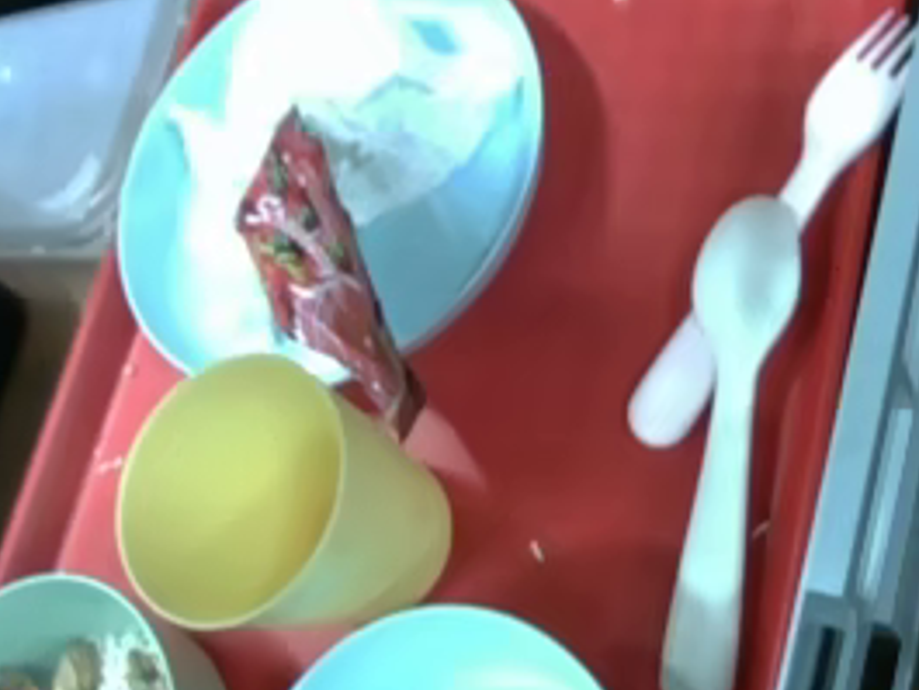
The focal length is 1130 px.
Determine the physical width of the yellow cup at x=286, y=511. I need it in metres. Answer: Just about 0.092 metres.
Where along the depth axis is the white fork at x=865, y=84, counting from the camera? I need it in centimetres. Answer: About 35.0 centimetres.
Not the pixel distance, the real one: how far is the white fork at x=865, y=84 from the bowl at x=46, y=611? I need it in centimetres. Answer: Around 32.6 centimetres.
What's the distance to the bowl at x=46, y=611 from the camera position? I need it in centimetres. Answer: 38.7 centimetres.
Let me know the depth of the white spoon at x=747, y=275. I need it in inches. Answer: Around 13.6 inches.
